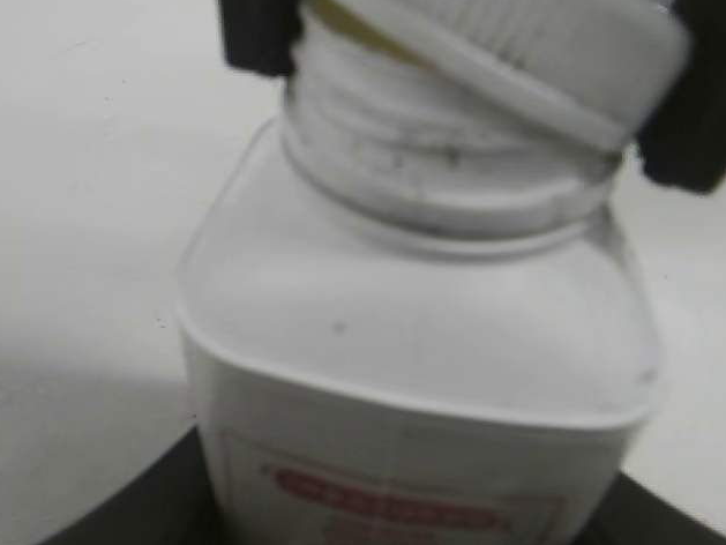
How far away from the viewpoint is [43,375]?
0.522 ft

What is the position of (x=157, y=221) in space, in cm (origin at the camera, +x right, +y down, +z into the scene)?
(-7.7, -1.9, 21.4)

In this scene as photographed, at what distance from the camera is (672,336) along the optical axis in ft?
0.670

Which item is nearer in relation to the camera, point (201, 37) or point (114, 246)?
point (114, 246)

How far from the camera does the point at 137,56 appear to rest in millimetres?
315

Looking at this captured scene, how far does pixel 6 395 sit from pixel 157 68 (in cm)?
21.1

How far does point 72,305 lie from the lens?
17.9cm

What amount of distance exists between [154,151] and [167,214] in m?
0.046

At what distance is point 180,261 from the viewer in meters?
0.196

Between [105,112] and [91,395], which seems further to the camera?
[105,112]

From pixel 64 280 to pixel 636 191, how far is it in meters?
0.253

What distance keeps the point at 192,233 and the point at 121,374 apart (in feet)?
0.198

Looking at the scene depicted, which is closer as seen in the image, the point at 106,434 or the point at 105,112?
the point at 106,434

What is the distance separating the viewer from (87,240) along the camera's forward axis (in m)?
0.201

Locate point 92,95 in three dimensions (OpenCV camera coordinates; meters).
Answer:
(-0.132, -0.086, 0.276)

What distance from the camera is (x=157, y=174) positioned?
0.772ft

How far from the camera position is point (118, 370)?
0.164 metres

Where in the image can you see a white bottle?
(421, 375)
